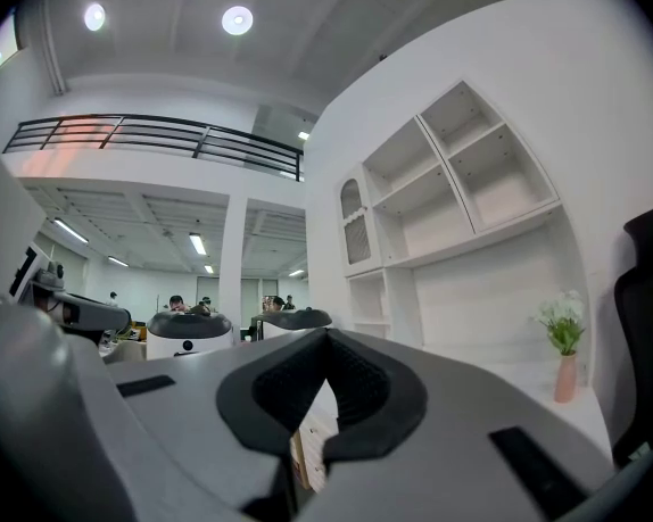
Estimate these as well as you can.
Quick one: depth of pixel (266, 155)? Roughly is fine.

254 cm.

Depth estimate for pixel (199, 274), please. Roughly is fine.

Somewhere near 534 cm.

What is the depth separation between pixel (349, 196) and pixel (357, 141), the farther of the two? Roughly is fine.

About 34 cm.

